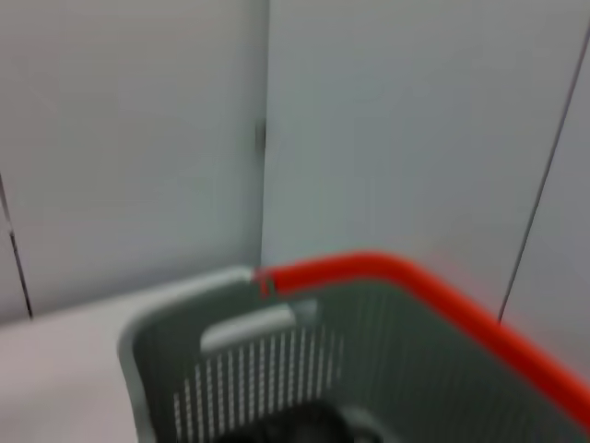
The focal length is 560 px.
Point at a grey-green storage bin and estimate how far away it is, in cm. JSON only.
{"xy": [361, 332], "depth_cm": 53.2}
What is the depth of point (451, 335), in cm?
47.0
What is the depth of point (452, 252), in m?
0.511
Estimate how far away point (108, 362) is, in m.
0.628
